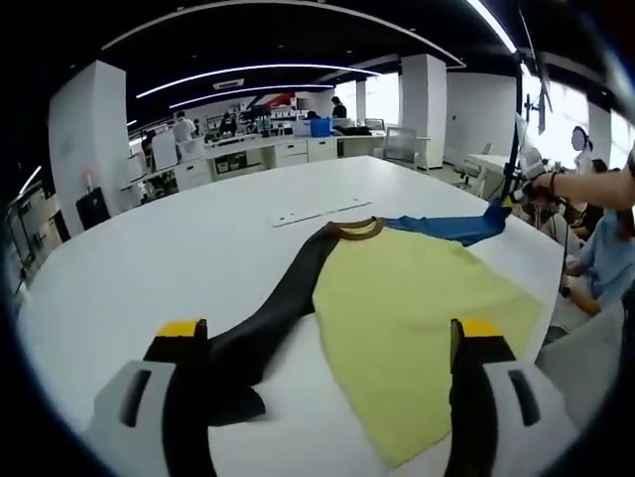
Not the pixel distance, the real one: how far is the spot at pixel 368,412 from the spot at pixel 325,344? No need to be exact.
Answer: 10cm.
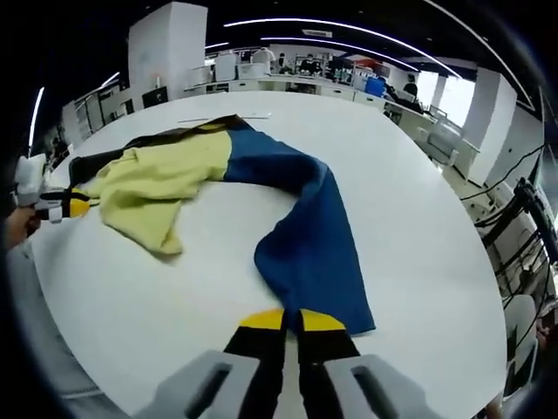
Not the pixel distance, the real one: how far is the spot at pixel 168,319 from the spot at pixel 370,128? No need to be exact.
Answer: 59cm.
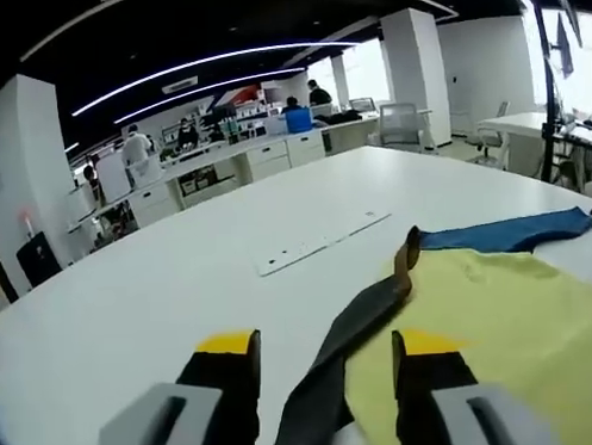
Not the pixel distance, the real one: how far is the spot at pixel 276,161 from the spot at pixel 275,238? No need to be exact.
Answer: 186cm.
